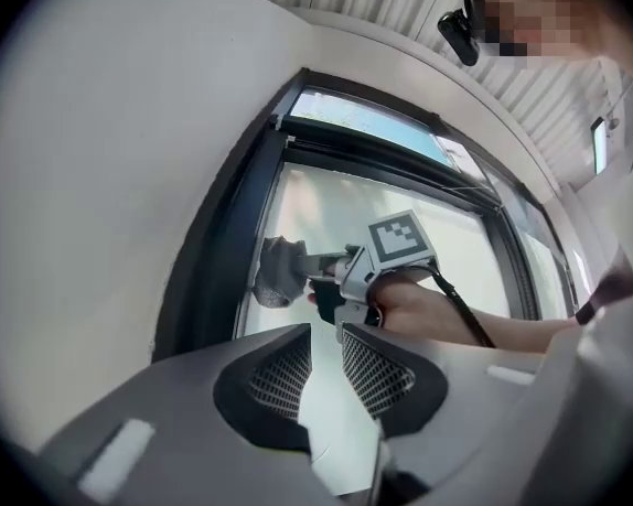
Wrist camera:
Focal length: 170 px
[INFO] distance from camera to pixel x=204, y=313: 17 centimetres
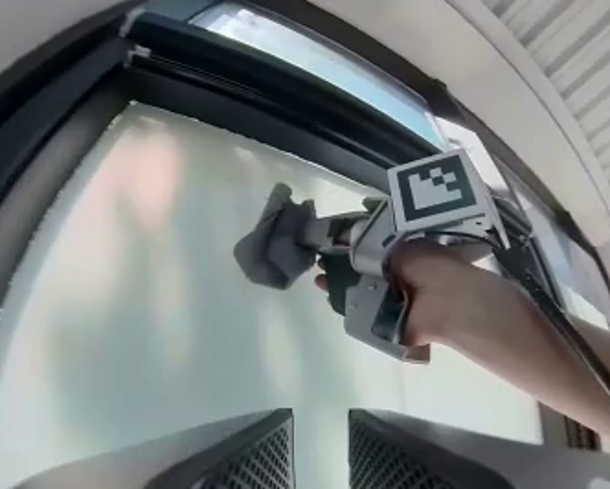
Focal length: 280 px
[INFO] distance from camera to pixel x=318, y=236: 27 centimetres
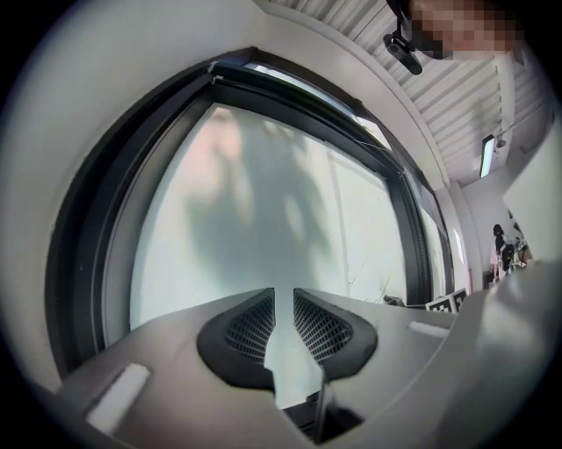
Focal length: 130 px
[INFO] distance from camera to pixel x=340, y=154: 44 centimetres
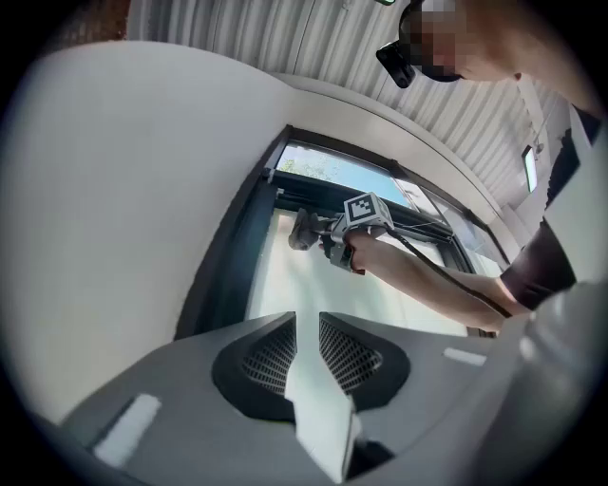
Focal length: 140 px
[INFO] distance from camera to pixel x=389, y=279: 23 centimetres
